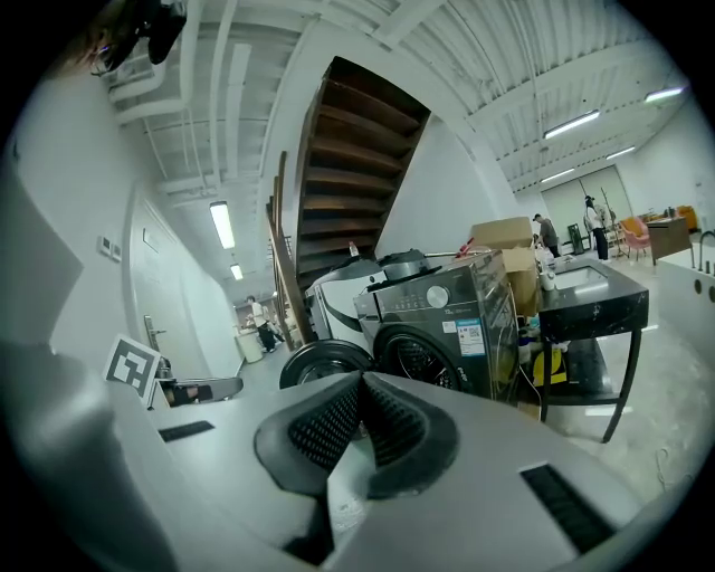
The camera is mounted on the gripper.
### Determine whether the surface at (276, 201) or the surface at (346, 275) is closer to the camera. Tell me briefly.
The surface at (346, 275) sits closer.

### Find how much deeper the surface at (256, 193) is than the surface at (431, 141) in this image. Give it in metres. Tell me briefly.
0.48 m more distance.

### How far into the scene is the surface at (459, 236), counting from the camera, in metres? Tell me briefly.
The depth is 1.73 m.

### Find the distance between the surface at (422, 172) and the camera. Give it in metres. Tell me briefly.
Roughly 1.80 m.

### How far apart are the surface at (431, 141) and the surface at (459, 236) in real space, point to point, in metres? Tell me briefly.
It comes to 1.24 m.

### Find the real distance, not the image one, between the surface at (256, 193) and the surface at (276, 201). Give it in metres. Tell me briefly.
About 0.67 m, straight-line.

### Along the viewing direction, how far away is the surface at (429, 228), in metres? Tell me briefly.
About 1.97 m from the camera.

